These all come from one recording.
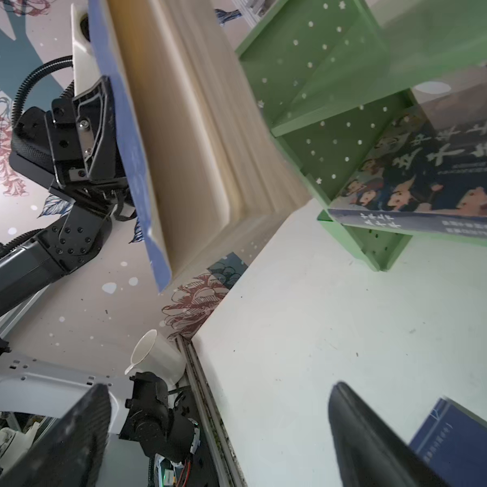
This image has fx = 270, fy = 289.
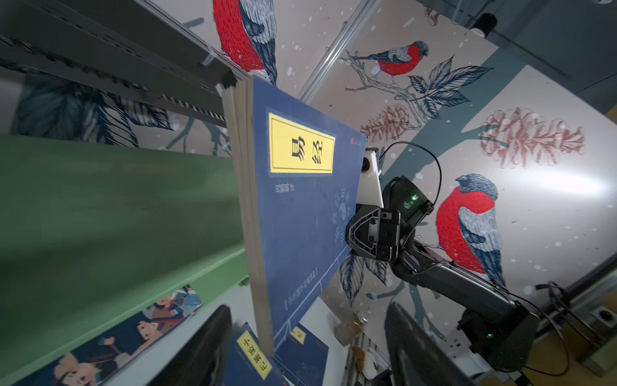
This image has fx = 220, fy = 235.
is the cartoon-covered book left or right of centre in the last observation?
left
